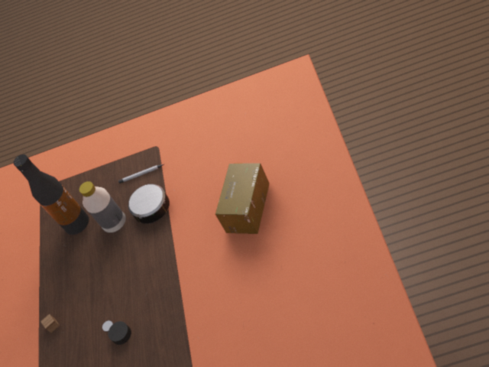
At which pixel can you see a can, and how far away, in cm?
(149, 203), 139.6 cm

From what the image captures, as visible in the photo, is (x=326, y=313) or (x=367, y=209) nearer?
(x=326, y=313)

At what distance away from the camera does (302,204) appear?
1323 millimetres

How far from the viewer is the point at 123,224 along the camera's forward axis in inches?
56.25

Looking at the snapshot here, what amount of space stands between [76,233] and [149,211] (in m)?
0.19

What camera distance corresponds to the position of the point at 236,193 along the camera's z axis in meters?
1.30

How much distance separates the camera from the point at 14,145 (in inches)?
113.79

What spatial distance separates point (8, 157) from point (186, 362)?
6.394 feet

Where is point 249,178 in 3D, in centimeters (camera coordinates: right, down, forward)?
(1.0, -1.0, 131.0)

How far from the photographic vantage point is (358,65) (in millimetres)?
2566

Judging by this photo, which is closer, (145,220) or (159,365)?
(159,365)

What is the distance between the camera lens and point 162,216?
1.40 meters

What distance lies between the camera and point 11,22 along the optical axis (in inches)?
137.94

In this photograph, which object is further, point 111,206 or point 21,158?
point 111,206

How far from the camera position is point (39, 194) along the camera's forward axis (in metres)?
1.34

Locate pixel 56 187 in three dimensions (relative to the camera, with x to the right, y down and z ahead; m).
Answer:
(-0.385, 0.009, 1.357)

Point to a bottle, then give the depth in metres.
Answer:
(53,197), 1.355 metres

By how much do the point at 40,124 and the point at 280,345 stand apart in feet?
6.85

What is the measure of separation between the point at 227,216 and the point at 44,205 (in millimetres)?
390
